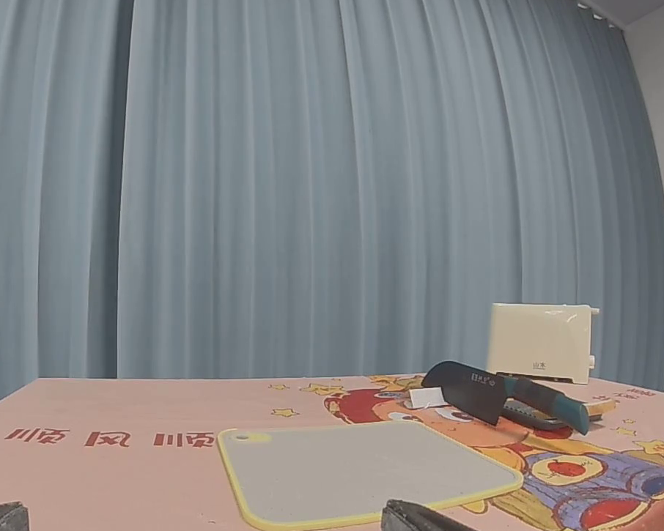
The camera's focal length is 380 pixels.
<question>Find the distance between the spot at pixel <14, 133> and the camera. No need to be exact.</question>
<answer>That's 0.93 m.</answer>
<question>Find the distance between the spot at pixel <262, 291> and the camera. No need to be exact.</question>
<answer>That's 1.21 m.</answer>
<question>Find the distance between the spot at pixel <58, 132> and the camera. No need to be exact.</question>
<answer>That's 0.99 m.</answer>
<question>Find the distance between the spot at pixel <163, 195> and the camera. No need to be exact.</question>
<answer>That's 1.12 m.</answer>
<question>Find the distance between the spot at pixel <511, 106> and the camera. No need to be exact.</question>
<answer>That's 1.74 m.</answer>
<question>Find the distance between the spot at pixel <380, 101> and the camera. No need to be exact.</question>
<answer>That's 1.48 m.</answer>
